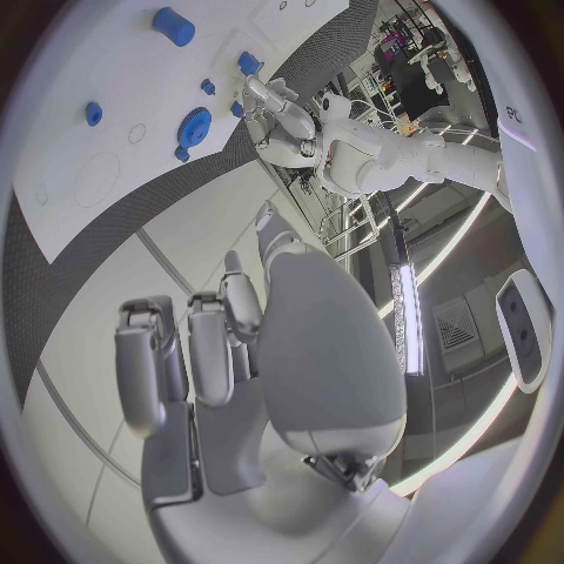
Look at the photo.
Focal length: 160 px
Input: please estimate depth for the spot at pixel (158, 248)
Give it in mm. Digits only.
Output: 624
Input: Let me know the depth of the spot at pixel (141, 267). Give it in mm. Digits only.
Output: 558
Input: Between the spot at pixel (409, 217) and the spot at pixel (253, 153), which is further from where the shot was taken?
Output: spot at pixel (409, 217)
